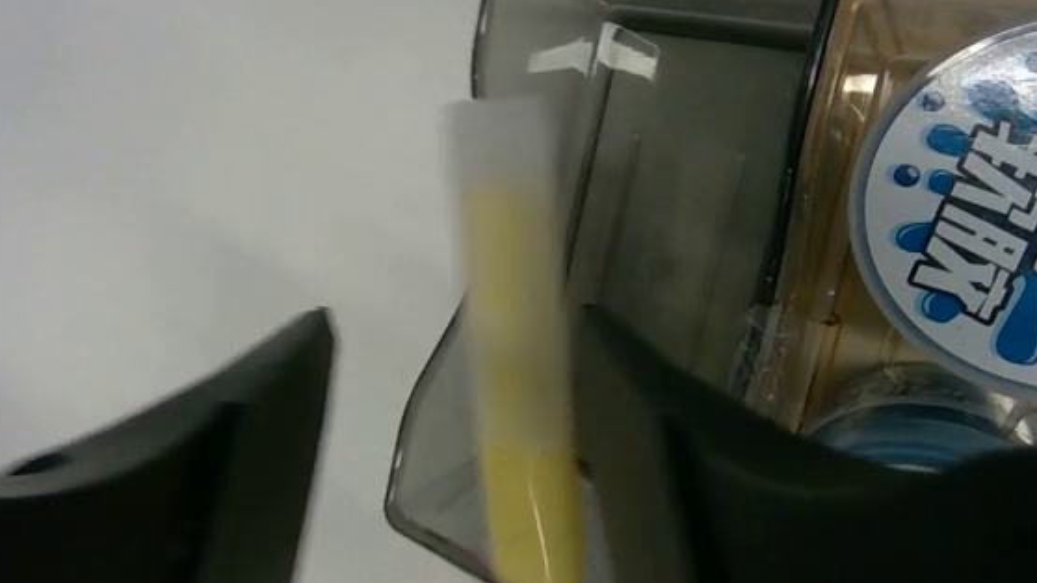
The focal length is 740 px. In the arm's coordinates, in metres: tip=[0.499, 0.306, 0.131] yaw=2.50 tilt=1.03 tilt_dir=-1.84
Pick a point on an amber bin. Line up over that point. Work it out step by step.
Amber bin: pixel (889, 23)
Where the gripper would land: (629, 300)
Gap right in the image ≈ 0.078 m
Gap up in the image ≈ 0.056 m
Image right, in the arm's axes = (cos(yaw), sin(yaw)) = (cos(2.50), sin(2.50)) = (-0.801, 0.598)
Image up, in the arm's axes = (-sin(yaw), cos(yaw)) = (-0.598, -0.801)
Move = gap right * image right + gap up * image up = 0.078 * (-0.801, 0.598) + 0.056 * (-0.598, -0.801) = (-0.096, 0.002) m
Goal = tip + move = (0.499, 0.306) + (-0.096, 0.002) = (0.403, 0.308) m
Distance to move = sqrt((-0.096)^2 + 0.002^2) = 0.096 m
Lined up already (within 0.02 m)? 0.096 >= 0.02, so no
